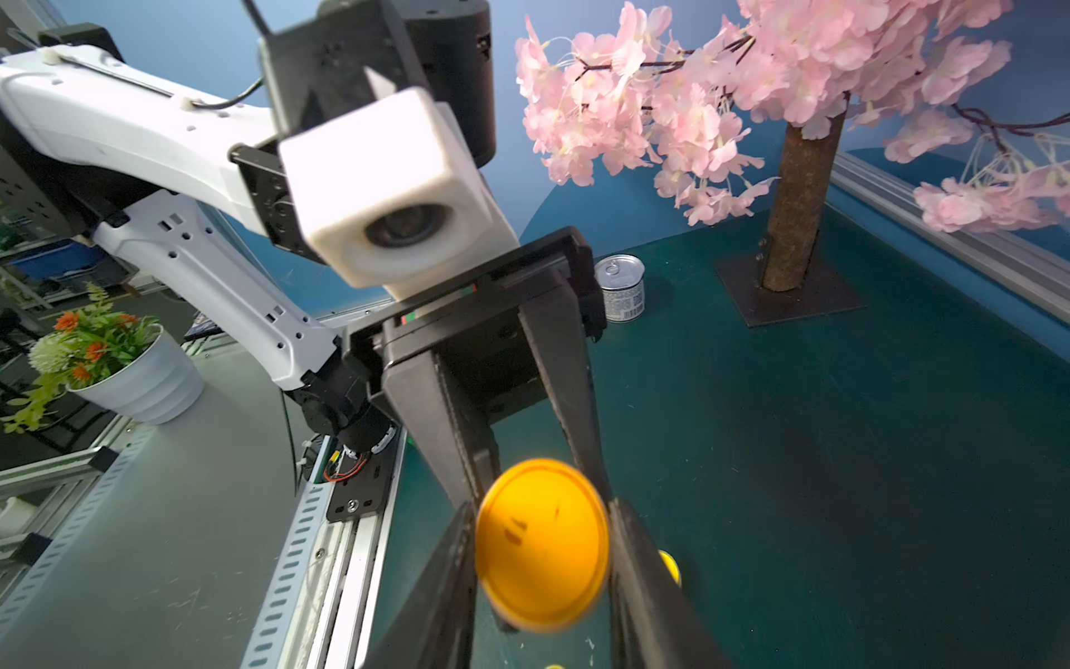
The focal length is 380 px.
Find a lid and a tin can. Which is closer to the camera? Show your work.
Lid: at (540, 523), depth ~ 8.6 cm
Tin can: at (618, 270), depth ~ 56.1 cm
Compare the depths: 8.6 < 56.1
Closer to the camera: lid
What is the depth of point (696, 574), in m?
0.328
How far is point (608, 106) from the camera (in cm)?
32.8
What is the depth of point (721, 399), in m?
0.439
